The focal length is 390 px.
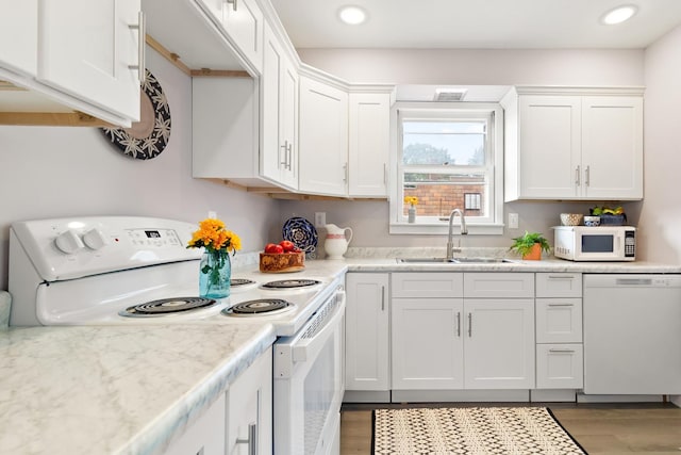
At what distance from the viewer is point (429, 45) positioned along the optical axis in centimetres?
298

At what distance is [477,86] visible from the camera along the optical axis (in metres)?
2.99

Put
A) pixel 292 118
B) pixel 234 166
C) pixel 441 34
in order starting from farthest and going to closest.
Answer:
pixel 441 34
pixel 292 118
pixel 234 166

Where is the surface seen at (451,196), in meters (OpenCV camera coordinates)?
(0.94, -0.26, 3.33)

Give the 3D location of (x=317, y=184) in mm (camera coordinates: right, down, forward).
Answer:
(-155, -289, 2670)

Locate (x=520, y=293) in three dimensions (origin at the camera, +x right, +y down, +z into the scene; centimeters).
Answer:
(115, 42, 252)

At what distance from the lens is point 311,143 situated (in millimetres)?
2643

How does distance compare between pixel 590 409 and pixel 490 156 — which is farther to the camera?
pixel 490 156

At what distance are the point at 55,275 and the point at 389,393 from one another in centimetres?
216

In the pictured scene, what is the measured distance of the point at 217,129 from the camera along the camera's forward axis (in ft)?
6.03

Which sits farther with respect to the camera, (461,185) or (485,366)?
(461,185)

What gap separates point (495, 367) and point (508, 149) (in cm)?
165

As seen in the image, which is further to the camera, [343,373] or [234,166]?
[343,373]

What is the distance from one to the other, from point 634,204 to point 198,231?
10.5 ft

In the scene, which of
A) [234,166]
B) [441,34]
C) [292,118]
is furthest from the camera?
[441,34]

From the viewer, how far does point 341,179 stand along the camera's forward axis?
2822mm

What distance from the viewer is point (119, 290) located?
1.20 m

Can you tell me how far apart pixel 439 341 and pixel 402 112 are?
6.12ft

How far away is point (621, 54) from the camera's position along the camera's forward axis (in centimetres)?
300

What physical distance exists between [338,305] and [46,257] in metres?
1.01

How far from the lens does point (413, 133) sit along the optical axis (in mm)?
3344

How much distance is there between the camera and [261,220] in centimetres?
276

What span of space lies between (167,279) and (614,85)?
331 cm
